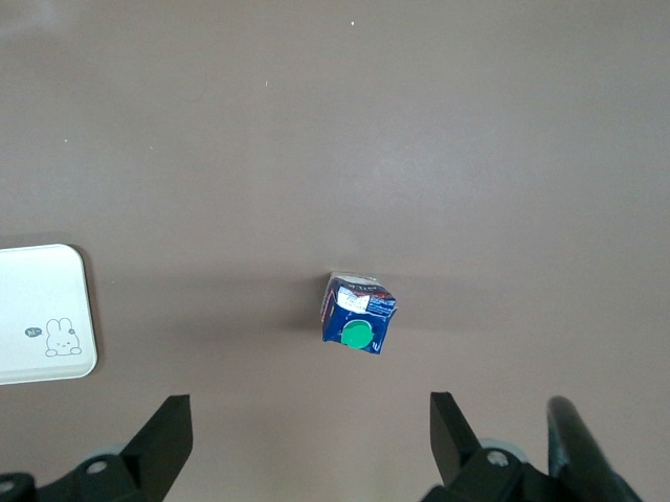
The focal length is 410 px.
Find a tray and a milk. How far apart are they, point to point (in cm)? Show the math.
Tray: at (42, 315), depth ≈ 65.3 cm
Milk: at (358, 313), depth ≈ 44.2 cm
Offset in the image plane ≈ 50.4 cm
Depth offset = 65.3 − 44.2 = 21.1 cm
Straight-line distance = √(offset in the image plane² + depth offset²) = √(50.4² + 21.1²) = 54.6 cm
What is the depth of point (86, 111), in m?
0.627
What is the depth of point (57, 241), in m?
0.648
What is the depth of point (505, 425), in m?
0.662
